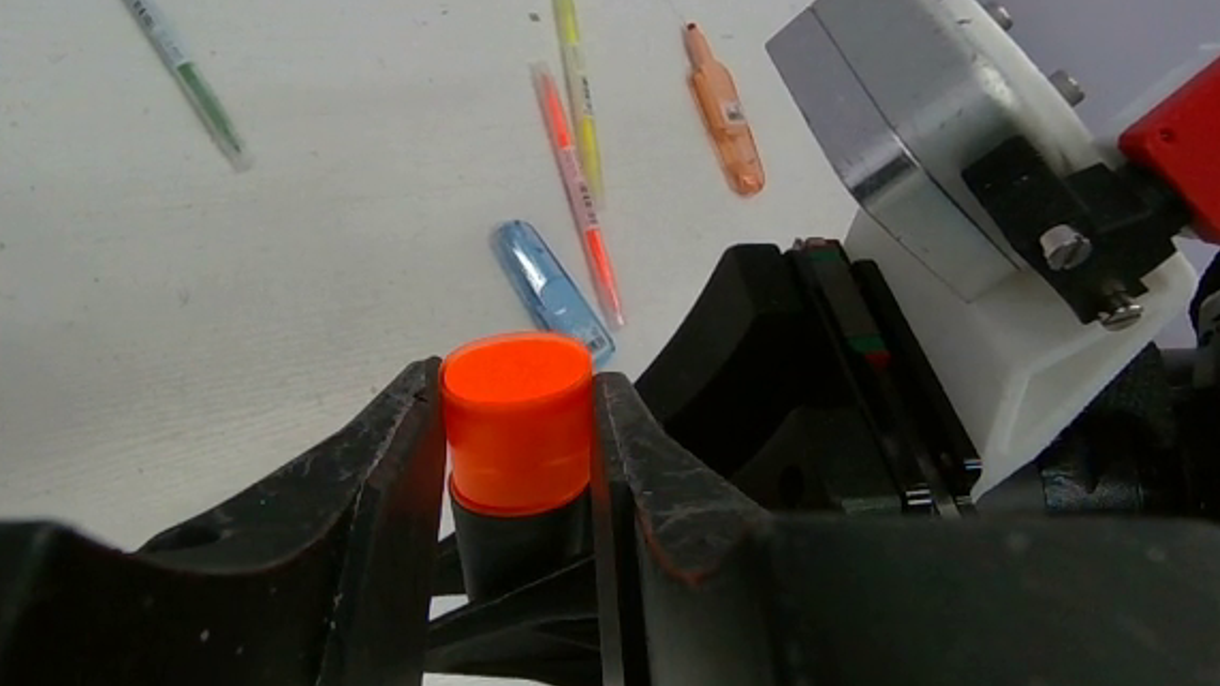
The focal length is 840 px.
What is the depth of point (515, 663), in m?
0.192
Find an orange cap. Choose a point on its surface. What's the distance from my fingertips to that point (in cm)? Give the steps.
Where the fingertips would meet: pixel (519, 389), depth ≈ 14.9 cm
Orange cap: pixel (515, 392), depth ≈ 13.7 cm
Ahead = object depth - fingertip depth = 13.7 - 14.9 = -1.2 cm
Right of the fingertips ≈ 0.0 cm
Down from the fingertips ≈ -0.1 cm
Distance = sqrt(ahead^2 + right^2 + down^2) = sqrt((-1.2)^2 + 0.0^2 + (-0.1)^2) = 1.2 cm
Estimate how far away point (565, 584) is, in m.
0.174
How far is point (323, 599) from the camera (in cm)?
6.4
